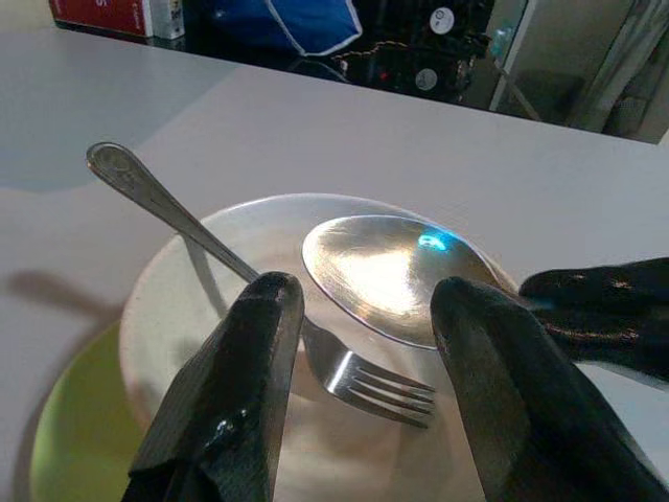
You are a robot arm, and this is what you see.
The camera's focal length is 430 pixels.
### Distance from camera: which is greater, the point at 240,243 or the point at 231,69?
the point at 231,69

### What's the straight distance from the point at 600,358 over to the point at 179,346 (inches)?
5.8 in

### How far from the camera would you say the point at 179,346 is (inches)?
6.8 in

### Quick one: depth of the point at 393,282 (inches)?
6.9 in

